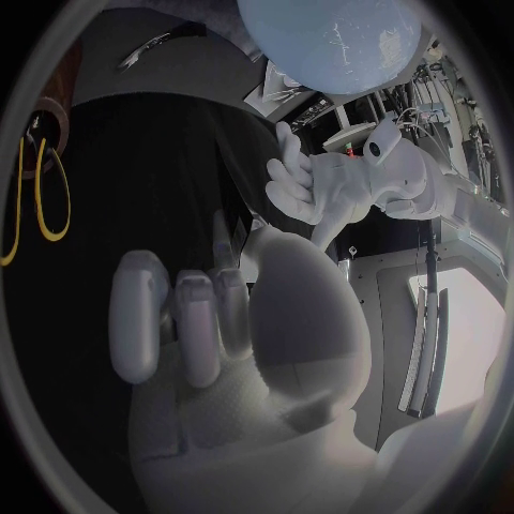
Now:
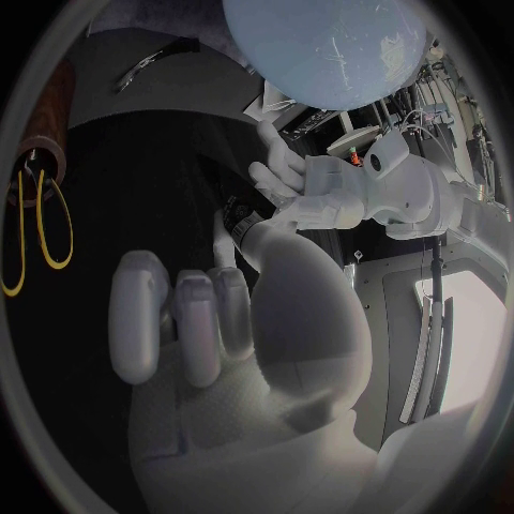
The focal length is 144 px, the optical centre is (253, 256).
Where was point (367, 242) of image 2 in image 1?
[362, 238]
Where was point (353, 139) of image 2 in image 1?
[350, 135]
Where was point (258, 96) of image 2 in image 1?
[259, 85]
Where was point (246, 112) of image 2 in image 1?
[247, 101]
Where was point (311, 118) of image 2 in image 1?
[309, 110]
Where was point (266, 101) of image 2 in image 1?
[266, 90]
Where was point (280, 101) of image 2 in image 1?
[280, 90]
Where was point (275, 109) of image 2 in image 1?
[275, 99]
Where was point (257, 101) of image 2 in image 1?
[257, 90]
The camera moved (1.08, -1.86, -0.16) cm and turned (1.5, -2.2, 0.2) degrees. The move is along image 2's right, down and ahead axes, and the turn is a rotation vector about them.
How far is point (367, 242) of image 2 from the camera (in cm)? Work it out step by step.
Same point in image 1: (362, 238)
Lens distortion: too large to triangulate
Estimated depth ≈ 219.0 cm
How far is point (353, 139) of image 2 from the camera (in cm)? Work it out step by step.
Same point in image 1: (350, 135)
Lens distortion: too large to triangulate
Estimated depth ≈ 100.8 cm
